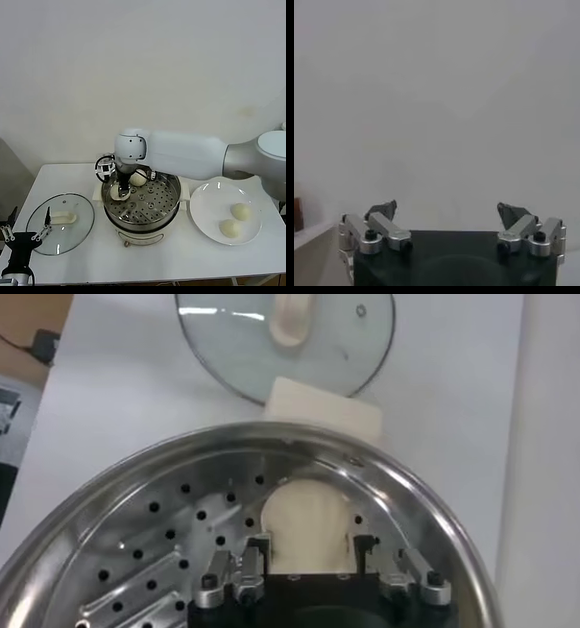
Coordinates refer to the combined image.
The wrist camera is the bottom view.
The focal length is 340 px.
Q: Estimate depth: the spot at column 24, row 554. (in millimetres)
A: 210 millimetres.
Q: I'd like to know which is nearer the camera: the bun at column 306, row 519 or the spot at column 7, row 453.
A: The bun at column 306, row 519.
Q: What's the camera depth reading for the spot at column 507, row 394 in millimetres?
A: 492 millimetres.
